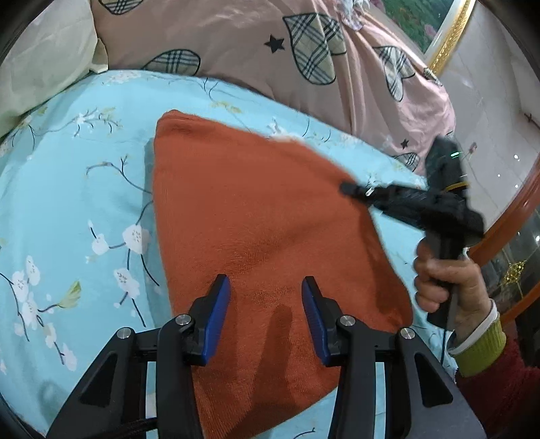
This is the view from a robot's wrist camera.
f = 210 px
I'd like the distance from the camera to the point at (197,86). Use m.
The camera is 0.339 m from the point at (197,86).

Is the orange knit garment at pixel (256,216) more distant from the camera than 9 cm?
Yes

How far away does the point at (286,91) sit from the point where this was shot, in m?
Approximately 0.428 m.

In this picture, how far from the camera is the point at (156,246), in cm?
Its depth is about 16.4 cm.

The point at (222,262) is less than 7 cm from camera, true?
No

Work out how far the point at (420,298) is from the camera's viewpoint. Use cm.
Its depth is about 18.0 cm.

